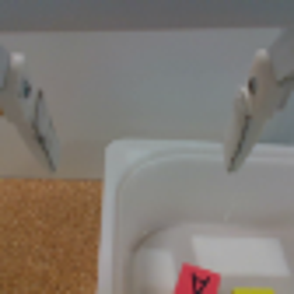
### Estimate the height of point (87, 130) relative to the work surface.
2.5 inches

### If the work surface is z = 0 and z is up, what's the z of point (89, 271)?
0.0 inches

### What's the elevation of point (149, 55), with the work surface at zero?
6.2 inches

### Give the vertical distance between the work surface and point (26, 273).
0.0 inches

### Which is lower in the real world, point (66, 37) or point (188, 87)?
point (188, 87)

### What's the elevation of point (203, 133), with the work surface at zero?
2.4 inches

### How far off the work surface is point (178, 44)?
6.8 inches

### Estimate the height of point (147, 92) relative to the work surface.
4.5 inches

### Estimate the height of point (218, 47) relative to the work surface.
6.8 inches

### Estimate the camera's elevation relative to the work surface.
12.0 inches

